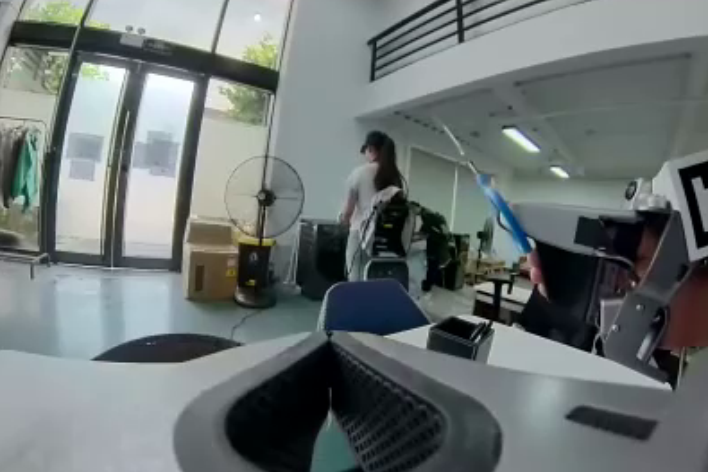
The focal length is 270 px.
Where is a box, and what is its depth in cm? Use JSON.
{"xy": [208, 264], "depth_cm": 251.0}
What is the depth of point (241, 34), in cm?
338.4
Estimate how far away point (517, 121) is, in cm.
349.0
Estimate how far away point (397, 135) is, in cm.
453.1
